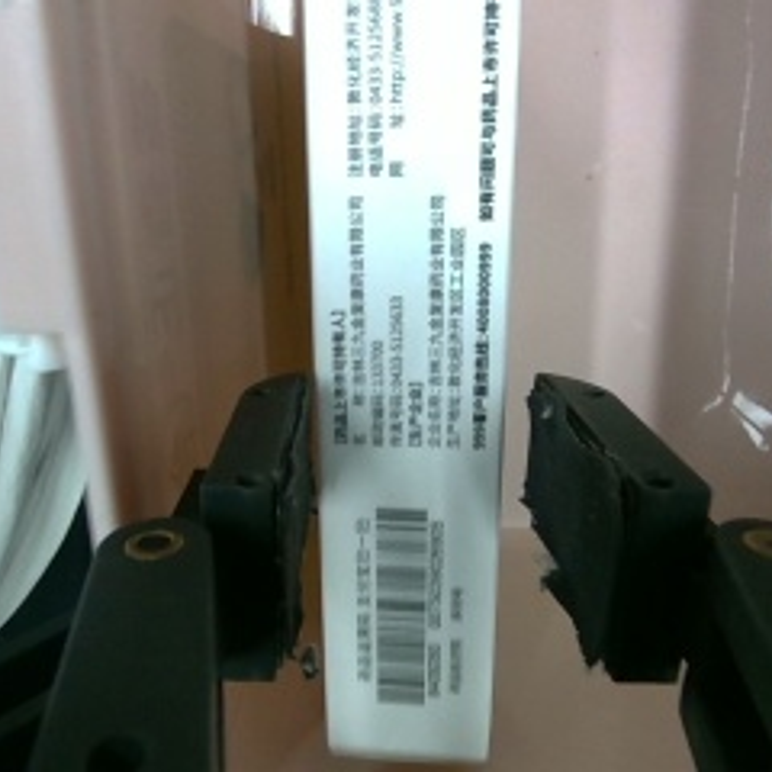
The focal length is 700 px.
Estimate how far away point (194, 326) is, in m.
0.095
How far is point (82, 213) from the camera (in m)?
0.073
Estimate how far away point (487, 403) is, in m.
0.102
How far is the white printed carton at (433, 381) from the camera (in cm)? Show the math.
Actual size: about 2.7 cm
Edges: (316, 381), (503, 381)
Size in pixels = 503 - 316 = 187 px
Depth = focal length * actual size / size in pixels = 700 * 2.7 / 187 = 10.1 cm
